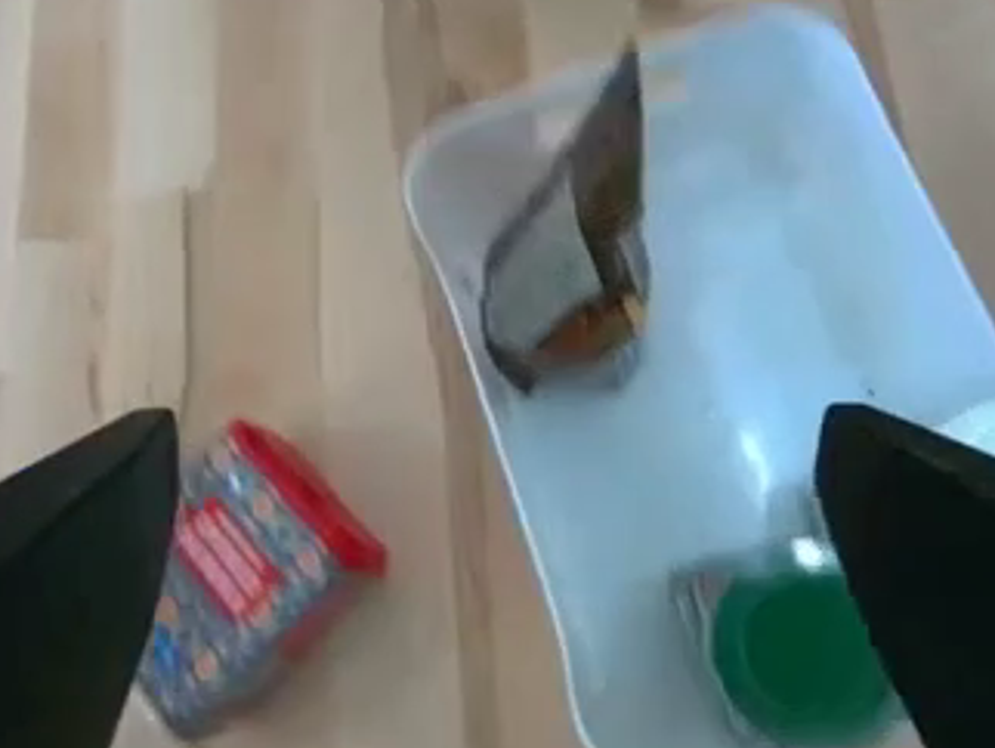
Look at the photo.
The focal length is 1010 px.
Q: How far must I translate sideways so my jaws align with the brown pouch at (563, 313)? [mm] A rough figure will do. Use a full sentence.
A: Laterally, the brown pouch at (563, 313) lies away from the gripper tips by 37 millimetres to the right.
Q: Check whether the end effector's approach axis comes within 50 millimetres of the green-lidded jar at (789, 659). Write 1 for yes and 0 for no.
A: 0
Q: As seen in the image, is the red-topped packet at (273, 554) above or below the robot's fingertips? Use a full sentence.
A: The red-topped packet at (273, 554) appears below the robot's fingertips in the image.
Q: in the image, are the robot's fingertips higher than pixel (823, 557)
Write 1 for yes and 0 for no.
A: 1.
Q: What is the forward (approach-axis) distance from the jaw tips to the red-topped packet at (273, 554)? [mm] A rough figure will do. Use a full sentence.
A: In the pointing direction, the distance still to close between the jaws and the red-topped packet at (273, 554) is 168 millimetres.
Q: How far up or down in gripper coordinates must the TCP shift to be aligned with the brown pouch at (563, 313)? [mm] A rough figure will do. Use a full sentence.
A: In the tool frame, the vertical correction needed to align with the brown pouch at (563, 313) is 63 millimetres down.
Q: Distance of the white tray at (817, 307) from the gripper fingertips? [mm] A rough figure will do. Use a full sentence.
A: The gap from the gripper tips to the white tray at (817, 307) is around 268 millimetres.
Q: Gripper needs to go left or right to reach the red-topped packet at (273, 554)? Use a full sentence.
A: To grasp the red-topped packet at (273, 554), the jaws have to slide left.
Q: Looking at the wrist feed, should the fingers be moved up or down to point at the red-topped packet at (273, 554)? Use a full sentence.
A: To aim directly at the red-topped packet at (273, 554), the end effector must shift, in its own camera frame, down.
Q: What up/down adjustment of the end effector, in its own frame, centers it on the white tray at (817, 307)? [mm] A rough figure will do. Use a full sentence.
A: The TCP, moving up or down in the tool frame to center on the white tray at (817, 307), needs to go 73 millimetres down.
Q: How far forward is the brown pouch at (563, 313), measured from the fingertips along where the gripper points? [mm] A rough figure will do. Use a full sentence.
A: Depth-wise, along the approach, the brown pouch at (563, 313) lies in front of the fingers by 193 millimetres.
